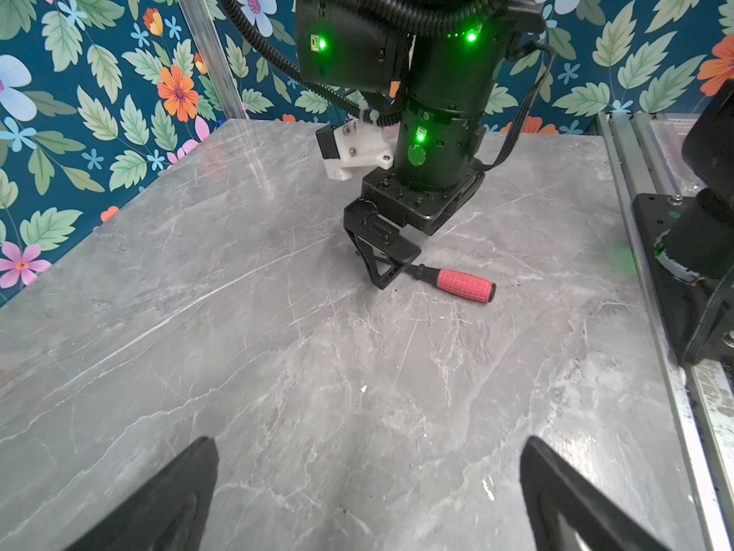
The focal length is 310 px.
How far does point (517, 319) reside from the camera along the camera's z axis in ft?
0.949

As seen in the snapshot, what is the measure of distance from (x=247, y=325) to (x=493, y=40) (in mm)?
307

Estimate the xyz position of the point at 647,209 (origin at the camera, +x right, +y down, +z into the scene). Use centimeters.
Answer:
(31.7, -7.0, 34.0)

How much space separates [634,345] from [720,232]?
0.100 metres

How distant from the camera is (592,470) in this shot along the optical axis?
8.17 inches

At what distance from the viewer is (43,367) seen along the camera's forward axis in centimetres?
32.9

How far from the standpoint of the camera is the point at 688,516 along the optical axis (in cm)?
18.7

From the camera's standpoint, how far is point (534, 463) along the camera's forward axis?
85mm

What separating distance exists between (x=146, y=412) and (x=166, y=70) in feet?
1.878

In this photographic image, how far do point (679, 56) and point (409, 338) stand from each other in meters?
0.557

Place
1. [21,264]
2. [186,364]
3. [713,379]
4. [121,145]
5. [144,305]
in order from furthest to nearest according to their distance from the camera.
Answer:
[121,145] → [21,264] → [144,305] → [186,364] → [713,379]

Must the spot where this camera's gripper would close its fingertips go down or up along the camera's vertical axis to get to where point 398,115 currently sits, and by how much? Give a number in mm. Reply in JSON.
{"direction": "up", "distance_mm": 156}

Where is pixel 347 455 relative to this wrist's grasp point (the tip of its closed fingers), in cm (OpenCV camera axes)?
(-1.7, 7.7, 14.2)

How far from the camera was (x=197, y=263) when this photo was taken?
404mm

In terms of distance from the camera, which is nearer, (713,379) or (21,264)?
(713,379)

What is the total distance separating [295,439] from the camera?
24.9cm

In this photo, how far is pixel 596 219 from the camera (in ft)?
1.173

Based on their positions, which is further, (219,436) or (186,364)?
(186,364)

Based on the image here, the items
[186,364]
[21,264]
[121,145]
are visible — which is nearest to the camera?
[186,364]

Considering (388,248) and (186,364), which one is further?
(186,364)

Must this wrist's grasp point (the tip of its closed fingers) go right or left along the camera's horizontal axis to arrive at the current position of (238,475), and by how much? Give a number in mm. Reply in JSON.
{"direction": "left", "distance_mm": 100}

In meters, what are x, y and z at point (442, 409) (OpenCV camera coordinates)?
(0.061, 0.101, 0.247)

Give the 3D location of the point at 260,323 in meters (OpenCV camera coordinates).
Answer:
(-0.113, 0.047, 0.329)

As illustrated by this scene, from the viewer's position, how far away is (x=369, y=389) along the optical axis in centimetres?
26.7

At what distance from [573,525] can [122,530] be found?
96 millimetres

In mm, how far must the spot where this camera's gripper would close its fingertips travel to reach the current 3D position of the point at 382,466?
157

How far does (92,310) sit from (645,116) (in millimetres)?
825
